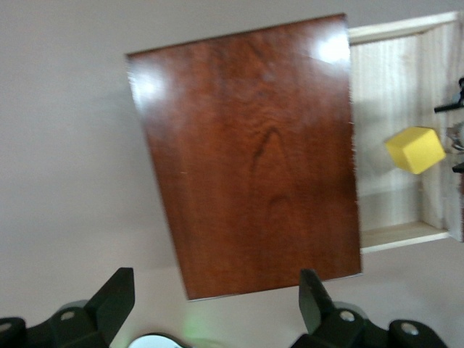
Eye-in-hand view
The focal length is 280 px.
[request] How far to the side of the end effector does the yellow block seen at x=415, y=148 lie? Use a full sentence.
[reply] The side-to-side move that centers the gripper on the yellow block seen at x=415, y=148 is 27.0 cm to the right.
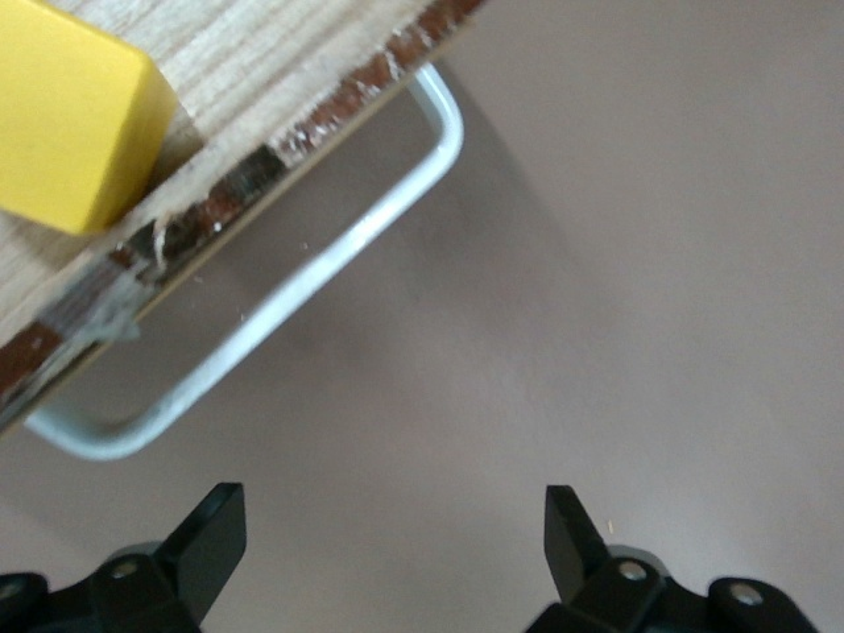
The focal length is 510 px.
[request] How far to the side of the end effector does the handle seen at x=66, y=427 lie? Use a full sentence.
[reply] The side-to-side move that centers the gripper on the handle seen at x=66, y=427 is 11.3 cm to the left.
